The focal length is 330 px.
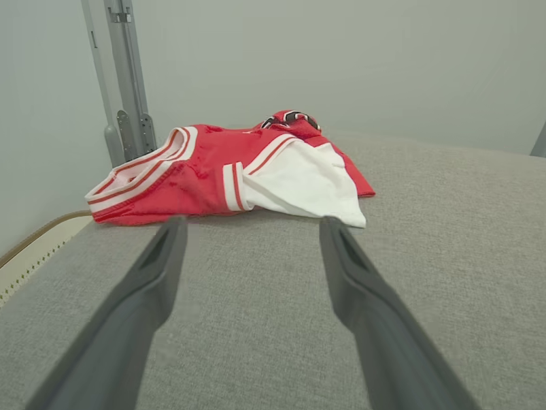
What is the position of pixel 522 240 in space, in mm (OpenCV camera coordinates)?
(215, 30, 300)

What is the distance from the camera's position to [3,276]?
527 mm

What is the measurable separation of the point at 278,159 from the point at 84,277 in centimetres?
21.4

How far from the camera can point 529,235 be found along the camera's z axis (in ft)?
1.002

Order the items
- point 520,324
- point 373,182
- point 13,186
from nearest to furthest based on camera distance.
point 520,324, point 373,182, point 13,186

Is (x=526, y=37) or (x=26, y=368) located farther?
(x=526, y=37)

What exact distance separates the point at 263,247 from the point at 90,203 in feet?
0.583

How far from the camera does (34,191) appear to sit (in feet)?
1.967

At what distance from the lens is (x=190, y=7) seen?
2.502ft

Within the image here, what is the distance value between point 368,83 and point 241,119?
0.323 m

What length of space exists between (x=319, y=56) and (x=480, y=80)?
0.340m

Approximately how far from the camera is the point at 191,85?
863mm

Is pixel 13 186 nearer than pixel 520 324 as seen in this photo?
No

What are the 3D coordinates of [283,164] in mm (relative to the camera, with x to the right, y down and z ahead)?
(10, -42, 346)

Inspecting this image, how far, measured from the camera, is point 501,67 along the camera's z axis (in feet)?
2.316

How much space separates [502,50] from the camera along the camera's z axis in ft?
2.268

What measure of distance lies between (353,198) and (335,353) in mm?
160

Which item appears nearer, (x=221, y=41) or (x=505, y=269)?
(x=505, y=269)

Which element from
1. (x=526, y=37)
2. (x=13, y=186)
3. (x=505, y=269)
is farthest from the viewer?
(x=526, y=37)

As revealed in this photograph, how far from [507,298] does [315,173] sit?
0.609 feet

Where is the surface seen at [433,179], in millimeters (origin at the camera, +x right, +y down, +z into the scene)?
(178, -29, 386)

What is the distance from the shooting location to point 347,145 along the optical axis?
1.532ft

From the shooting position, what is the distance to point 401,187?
0.367m
